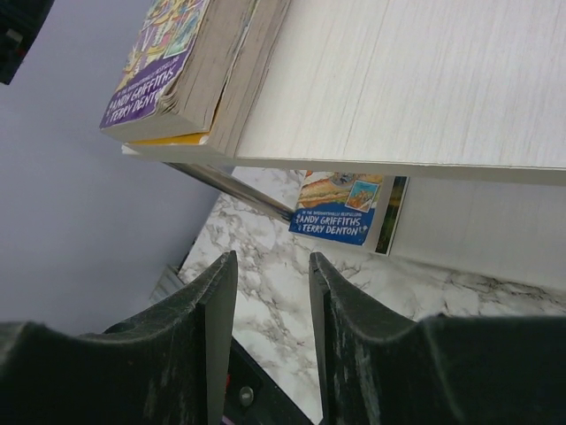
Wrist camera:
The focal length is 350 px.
nearer the camera? pixel (347, 226) or pixel (462, 176)

pixel (462, 176)

Does pixel (180, 307) appear closer to the camera than pixel (478, 157) in this picture? Answer yes or no.

yes

What depth would a depth sensor at the camera report for pixel (113, 233)? Round it.

0.71 meters

Give me the range from the camera to pixel (539, 55). Round it.

0.13 meters

Pixel (524, 122) — depth? Round it.

0.13 meters

